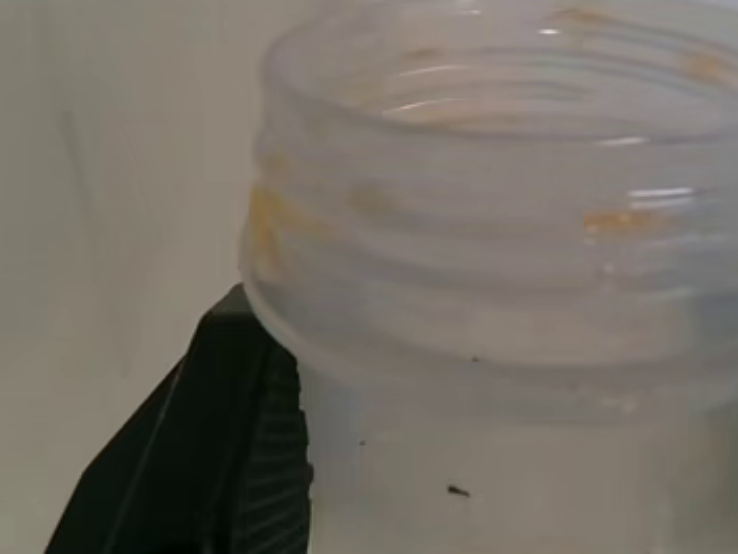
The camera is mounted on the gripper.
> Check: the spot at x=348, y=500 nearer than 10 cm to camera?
Yes
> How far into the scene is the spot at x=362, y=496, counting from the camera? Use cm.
Approximately 7.8 cm
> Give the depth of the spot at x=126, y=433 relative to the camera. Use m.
Approximately 0.067 m
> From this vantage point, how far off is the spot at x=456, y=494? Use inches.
Approximately 2.9 in
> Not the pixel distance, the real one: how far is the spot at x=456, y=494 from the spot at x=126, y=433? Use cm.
Approximately 2.8 cm
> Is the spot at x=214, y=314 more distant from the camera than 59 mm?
Yes
